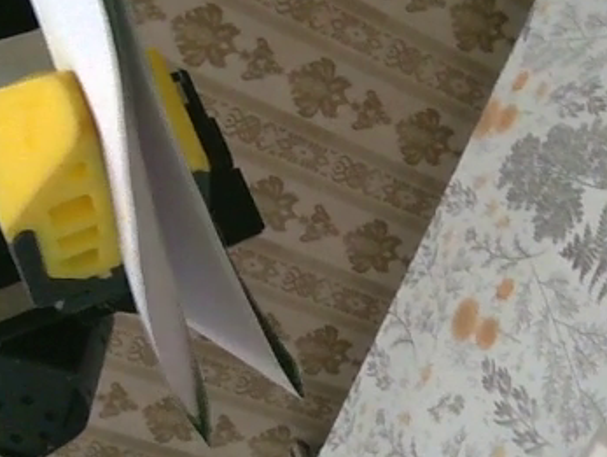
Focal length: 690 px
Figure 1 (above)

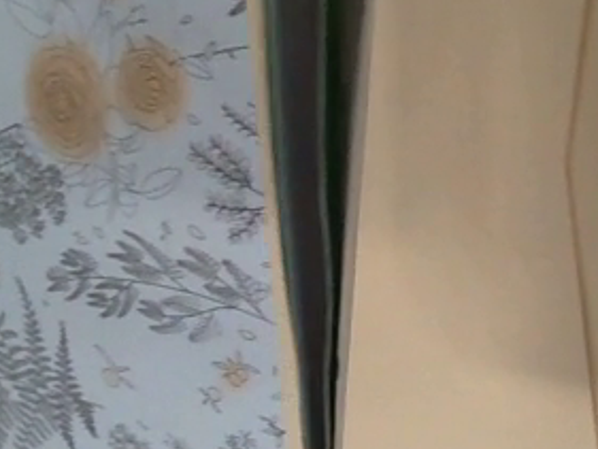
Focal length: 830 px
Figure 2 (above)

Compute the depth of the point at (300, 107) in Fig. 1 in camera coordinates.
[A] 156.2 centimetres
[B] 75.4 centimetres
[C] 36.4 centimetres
B
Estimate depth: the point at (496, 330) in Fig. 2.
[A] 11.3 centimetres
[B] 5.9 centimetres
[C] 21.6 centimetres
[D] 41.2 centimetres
C
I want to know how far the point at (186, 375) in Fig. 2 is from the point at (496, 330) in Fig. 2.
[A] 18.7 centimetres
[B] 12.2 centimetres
B
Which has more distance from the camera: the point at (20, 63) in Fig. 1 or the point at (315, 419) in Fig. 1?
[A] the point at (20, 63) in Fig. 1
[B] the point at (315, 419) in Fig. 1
B
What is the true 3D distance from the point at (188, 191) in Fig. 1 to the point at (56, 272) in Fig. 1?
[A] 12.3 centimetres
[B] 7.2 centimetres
B
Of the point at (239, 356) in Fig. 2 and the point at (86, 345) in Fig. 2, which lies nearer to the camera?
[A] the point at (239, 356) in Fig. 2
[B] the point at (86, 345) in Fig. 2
A
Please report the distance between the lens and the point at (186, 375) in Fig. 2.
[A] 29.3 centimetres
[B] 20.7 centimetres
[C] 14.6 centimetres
A
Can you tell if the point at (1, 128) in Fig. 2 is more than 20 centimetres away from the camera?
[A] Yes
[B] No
A
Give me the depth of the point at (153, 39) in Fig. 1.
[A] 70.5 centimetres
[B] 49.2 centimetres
A
